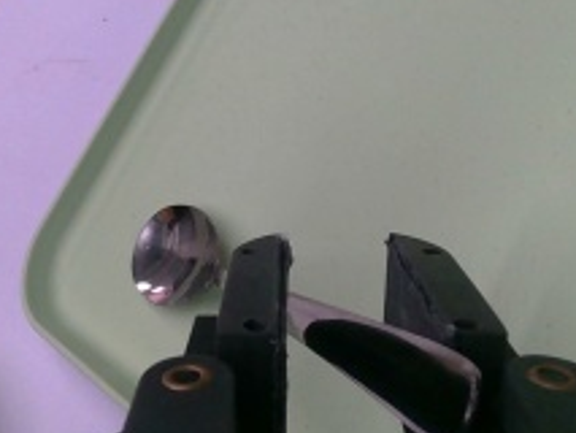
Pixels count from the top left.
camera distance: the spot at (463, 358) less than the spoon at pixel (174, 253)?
yes

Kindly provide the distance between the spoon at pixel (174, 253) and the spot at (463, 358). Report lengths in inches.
approximately 5.4 in

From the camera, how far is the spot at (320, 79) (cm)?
approximately 21.4 cm

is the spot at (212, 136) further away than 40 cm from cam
no

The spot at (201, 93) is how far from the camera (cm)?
approximately 24.3 cm

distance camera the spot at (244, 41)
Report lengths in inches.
approximately 9.6 in

